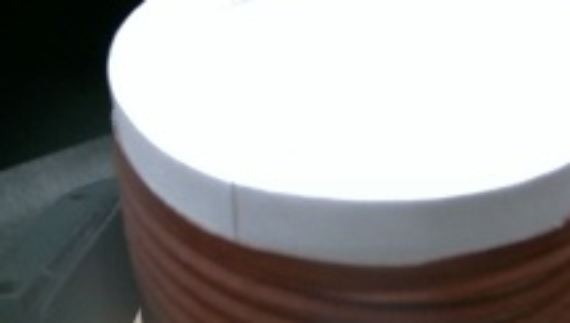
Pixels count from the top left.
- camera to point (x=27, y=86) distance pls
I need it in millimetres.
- 1349 millimetres
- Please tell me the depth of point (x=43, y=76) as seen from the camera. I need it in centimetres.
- 134.9 centimetres
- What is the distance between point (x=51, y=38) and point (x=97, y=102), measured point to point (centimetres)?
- 20.9 centimetres
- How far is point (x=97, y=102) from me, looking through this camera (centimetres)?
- 145.9 centimetres
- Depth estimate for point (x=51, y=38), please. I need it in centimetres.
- 129.8 centimetres
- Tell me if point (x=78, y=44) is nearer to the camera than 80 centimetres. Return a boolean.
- false
